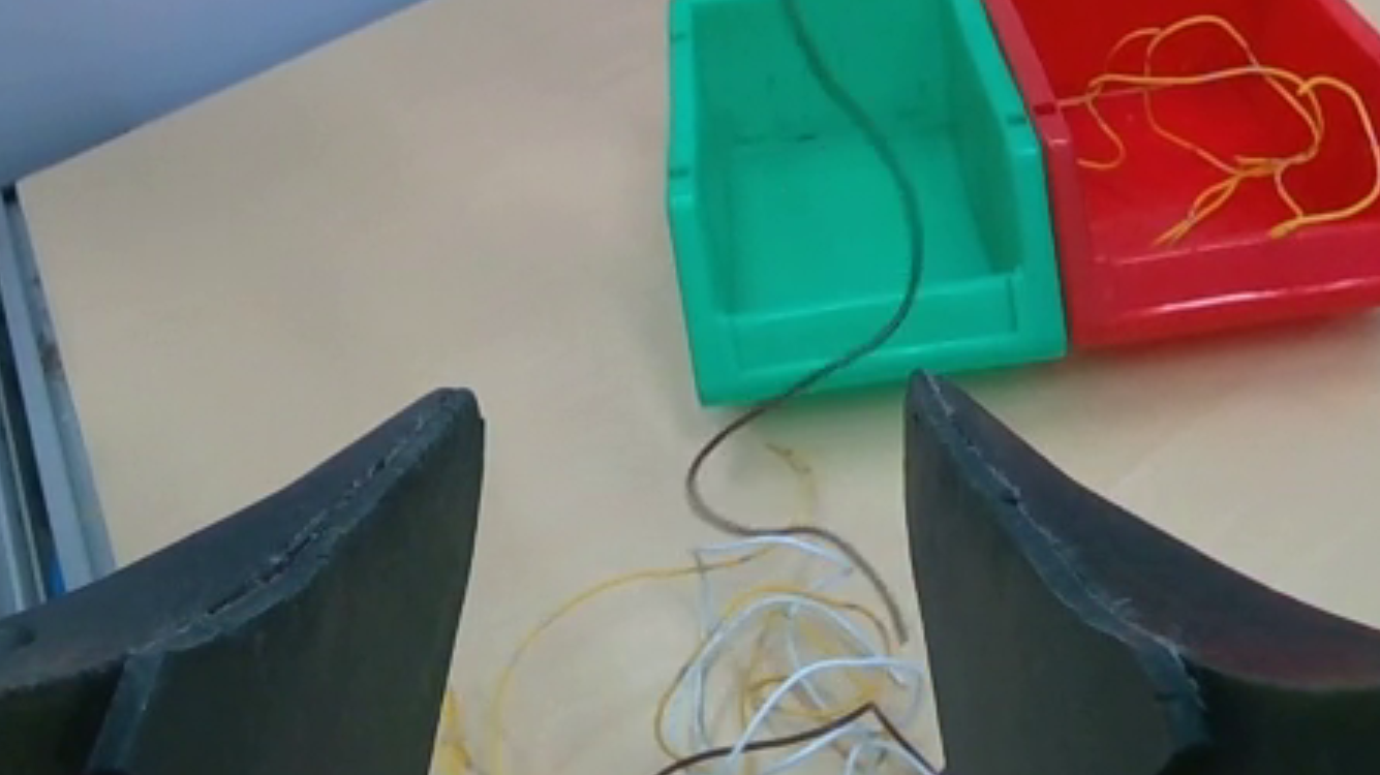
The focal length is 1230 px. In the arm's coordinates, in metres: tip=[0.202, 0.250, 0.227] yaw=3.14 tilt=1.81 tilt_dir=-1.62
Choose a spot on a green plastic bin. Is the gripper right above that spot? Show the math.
Green plastic bin: pixel (792, 246)
Going straight down, the gripper lands: below the image
Error right in the image: about -0.002 m
Error up in the image: about 0.286 m
Image right, in the arm's axes = (cos(yaw), sin(yaw)) = (cos(3.14), sin(3.14)) = (-1.000, 0.002)
Image up, in the arm's axes = (-sin(yaw), cos(yaw)) = (-0.002, -1.000)
Move = error right * image right + error up * image up = -0.002 * (-1.000, 0.002) + 0.286 * (-0.002, -1.000) = (0.001, -0.286) m
Goal = tip + move = (0.202, 0.250) + (0.001, -0.286) = (0.203, -0.036) m
Distance to move = sqrt(0.001^2 + (-0.286)^2) = 0.286 m
Lined up (within 0.02 m)? 0.286 >= 0.02, so no
